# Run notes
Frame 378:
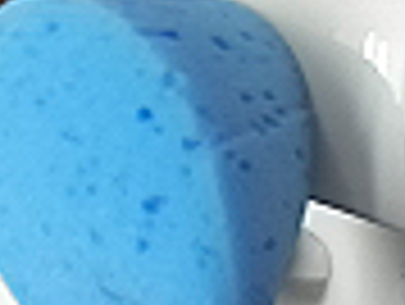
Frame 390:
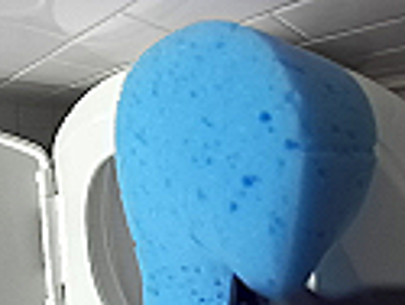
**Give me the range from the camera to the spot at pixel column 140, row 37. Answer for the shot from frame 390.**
about 0.27 metres

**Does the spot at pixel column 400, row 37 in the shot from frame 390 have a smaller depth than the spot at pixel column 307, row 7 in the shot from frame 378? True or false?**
false

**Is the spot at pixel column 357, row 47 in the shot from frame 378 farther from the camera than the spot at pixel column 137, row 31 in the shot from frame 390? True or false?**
false

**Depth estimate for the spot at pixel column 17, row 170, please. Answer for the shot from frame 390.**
about 0.43 metres

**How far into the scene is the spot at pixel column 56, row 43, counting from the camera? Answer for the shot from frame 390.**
about 0.29 metres

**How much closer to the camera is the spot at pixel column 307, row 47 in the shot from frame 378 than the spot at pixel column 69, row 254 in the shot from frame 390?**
0.28 metres

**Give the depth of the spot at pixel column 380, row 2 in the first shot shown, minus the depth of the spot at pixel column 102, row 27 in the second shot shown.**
-0.13 metres

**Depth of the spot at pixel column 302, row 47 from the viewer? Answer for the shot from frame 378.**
about 0.13 metres

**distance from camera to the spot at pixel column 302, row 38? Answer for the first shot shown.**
about 0.13 metres

